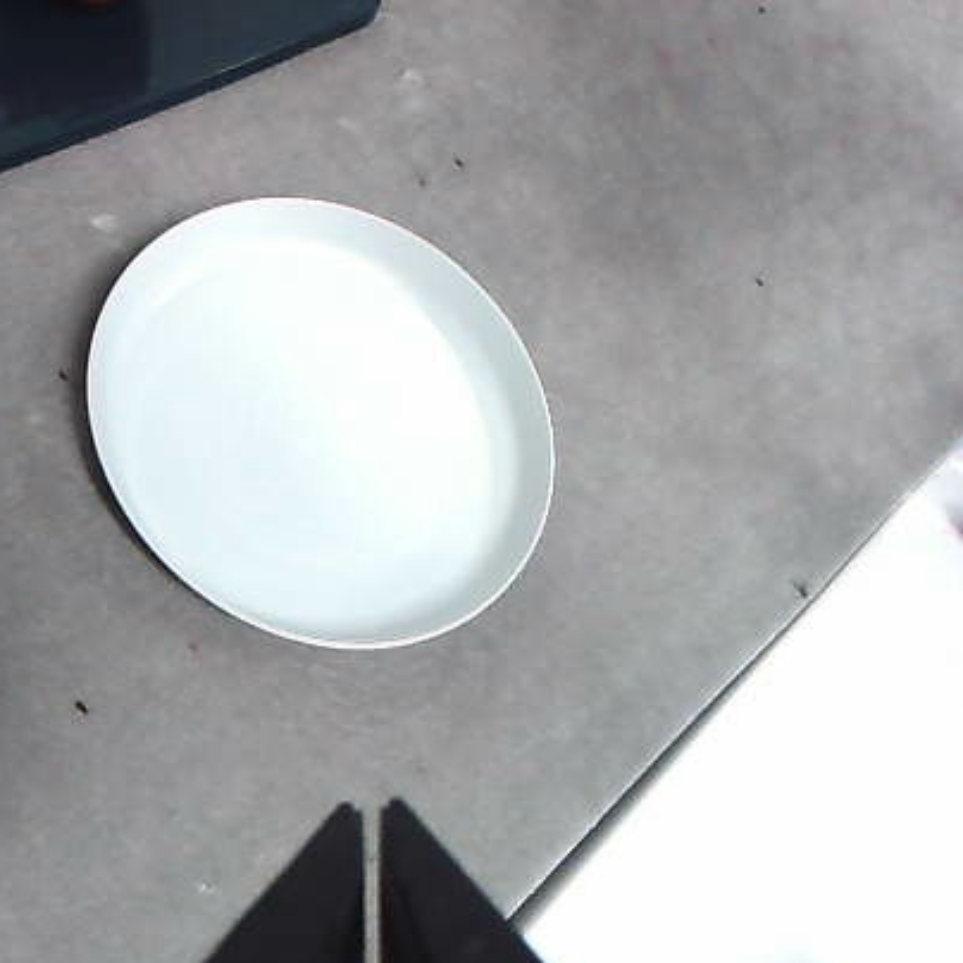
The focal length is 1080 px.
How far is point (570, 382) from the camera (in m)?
0.484
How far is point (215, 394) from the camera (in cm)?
41.4
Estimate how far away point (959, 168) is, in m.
0.641
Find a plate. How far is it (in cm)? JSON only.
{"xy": [320, 423], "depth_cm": 42.7}
